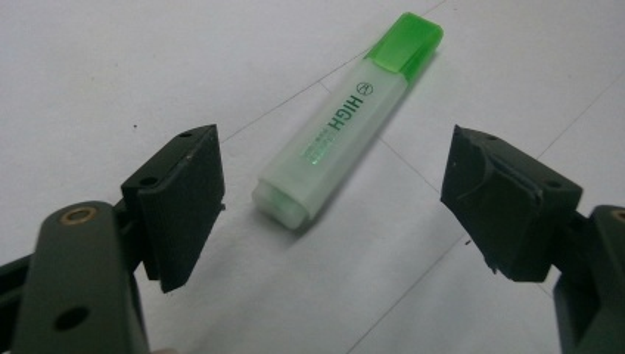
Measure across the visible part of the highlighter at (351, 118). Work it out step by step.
Actual size ≈ 2.4 cm
Edges: (326, 100), (373, 135)
Apparent size = √((373 − 326)² + (135 − 100)²) = 59 px
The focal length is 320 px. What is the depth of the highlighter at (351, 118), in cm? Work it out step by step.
Distance from the camera = focal length × actual size ÷ apparent size = 320 × 2.4 ÷ 59 = 13.0 cm
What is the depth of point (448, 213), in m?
0.125
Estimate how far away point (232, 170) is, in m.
0.132
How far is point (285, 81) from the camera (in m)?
0.153
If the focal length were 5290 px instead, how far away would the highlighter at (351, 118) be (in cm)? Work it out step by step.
Distance from the camera = focal length × actual size ÷ apparent size = 5290 × 2.4 ÷ 59 = 215.2 cm
